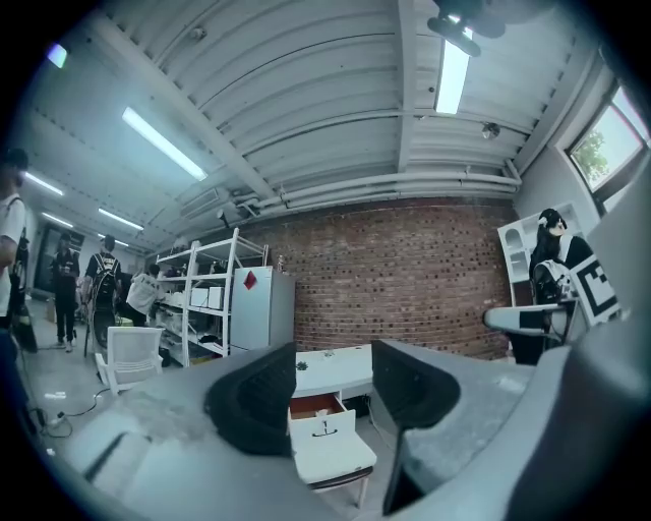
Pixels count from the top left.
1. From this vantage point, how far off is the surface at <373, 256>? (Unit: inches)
68.5 inches.
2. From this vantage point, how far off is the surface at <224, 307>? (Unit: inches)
55.0 inches.
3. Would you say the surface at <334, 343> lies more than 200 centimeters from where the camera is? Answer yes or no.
No.
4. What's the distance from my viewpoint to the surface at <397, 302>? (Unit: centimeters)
155.2 centimeters.
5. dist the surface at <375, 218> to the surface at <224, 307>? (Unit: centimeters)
203.3 centimeters.
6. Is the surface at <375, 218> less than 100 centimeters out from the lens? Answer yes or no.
No.
